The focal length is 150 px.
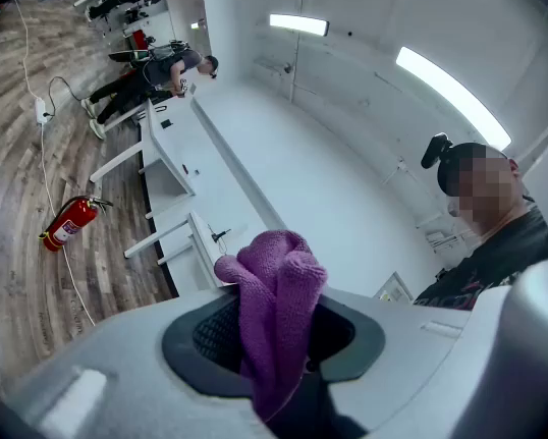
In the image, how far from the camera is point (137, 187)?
1637 millimetres

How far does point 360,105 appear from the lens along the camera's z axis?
1.662 m

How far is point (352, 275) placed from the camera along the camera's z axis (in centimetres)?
141.8

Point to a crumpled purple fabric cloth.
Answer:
[283,279]

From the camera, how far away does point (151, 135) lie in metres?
0.913

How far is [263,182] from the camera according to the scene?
1.755 meters

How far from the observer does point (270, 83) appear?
253.7cm

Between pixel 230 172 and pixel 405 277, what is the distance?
249.7 centimetres

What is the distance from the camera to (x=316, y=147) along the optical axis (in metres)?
2.021

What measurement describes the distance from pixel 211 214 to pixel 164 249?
68.1 cm

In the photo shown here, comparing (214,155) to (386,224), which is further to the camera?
(214,155)

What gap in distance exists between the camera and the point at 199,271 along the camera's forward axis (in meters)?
1.466

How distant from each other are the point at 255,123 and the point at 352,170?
5.366 ft

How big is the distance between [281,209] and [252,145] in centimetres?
105.5

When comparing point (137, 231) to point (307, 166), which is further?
point (307, 166)

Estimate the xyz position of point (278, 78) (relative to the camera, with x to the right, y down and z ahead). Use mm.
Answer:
(111, -2683, 2286)

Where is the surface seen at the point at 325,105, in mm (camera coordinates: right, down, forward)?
(814, -1755, 1974)

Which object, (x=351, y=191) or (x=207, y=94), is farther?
(x=207, y=94)
